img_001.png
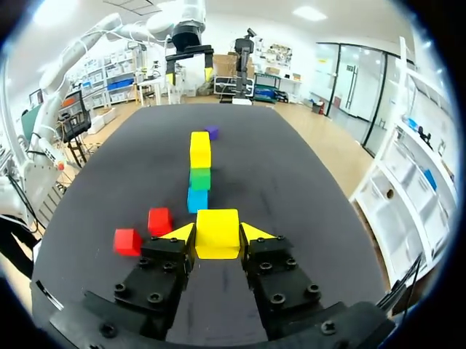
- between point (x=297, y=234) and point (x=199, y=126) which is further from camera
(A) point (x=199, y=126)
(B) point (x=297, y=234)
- A
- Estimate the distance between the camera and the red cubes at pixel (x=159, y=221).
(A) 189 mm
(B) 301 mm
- A
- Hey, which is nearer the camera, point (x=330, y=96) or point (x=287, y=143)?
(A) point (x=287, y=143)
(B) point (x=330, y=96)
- A
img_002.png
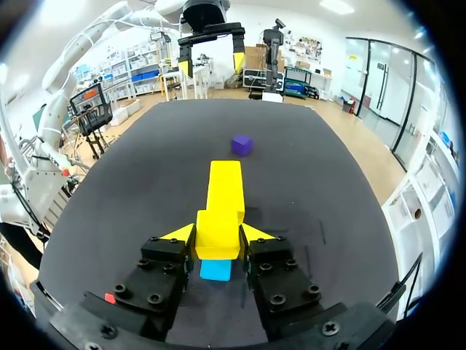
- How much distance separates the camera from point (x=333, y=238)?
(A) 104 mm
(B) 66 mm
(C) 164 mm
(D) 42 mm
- C
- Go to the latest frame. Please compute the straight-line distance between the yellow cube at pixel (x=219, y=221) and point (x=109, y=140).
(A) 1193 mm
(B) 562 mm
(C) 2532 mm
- C
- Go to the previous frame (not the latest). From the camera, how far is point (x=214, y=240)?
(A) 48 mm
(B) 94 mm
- B
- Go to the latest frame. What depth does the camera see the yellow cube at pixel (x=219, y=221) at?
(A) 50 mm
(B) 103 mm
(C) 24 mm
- B
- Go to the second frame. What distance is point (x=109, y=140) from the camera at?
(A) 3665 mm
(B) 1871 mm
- B
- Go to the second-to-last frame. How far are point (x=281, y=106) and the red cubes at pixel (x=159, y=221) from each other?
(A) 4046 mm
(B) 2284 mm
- A
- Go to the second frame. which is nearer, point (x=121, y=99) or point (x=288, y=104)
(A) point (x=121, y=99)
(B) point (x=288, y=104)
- B
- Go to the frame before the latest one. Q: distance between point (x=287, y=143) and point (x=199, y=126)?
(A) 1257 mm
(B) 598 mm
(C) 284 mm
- C
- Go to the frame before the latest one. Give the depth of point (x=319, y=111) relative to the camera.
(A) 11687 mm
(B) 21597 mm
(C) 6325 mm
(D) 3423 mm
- D
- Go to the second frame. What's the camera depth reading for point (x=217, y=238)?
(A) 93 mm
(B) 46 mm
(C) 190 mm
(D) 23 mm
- A
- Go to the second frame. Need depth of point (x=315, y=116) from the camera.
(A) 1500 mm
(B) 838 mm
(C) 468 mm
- C
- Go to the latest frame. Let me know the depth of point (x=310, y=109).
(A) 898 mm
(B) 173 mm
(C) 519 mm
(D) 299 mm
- C
